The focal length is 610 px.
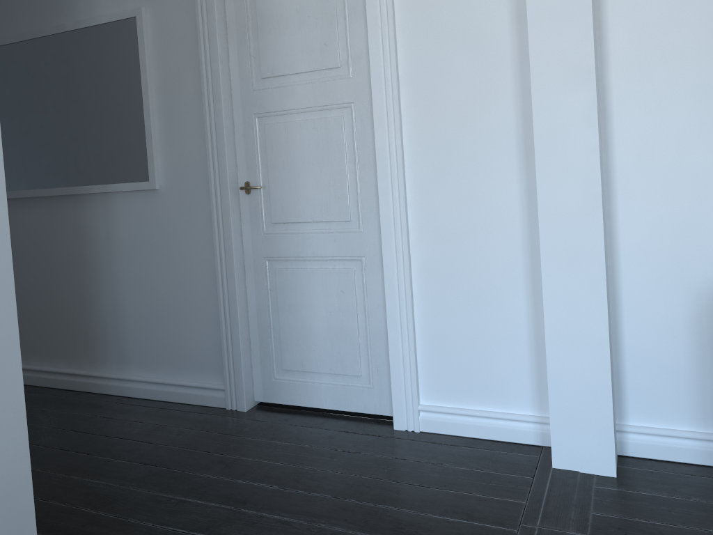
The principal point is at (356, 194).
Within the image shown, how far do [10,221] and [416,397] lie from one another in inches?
107

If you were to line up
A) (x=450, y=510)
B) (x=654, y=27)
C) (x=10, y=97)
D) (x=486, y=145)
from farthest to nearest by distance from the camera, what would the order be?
(x=10, y=97)
(x=486, y=145)
(x=654, y=27)
(x=450, y=510)

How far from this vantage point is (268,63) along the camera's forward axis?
9.85 feet

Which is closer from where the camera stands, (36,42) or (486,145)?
(486,145)

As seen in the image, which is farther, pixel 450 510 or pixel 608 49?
pixel 608 49

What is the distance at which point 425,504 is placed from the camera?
2133 millimetres

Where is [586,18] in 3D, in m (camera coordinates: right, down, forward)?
(0.81, -0.62, 2.17)

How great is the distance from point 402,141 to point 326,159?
0.42 m

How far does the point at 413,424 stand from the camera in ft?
8.94

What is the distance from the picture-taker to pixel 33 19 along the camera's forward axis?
357cm

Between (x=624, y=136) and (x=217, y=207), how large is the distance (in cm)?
190

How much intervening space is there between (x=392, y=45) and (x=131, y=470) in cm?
209

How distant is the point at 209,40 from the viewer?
9.97 ft

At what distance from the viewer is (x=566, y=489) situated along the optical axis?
2161mm

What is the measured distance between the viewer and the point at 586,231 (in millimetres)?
2216

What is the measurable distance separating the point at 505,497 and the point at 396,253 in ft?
3.39

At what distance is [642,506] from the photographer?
2035mm

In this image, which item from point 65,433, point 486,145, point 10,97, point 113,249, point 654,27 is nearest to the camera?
point 654,27

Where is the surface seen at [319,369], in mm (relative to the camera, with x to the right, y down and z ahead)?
(-182, 856, 2996)

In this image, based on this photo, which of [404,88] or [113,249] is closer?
[404,88]

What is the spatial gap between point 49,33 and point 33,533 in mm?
2699

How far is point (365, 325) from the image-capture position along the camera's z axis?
2881mm

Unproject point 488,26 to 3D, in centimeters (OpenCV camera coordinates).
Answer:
(54, -69, 251)
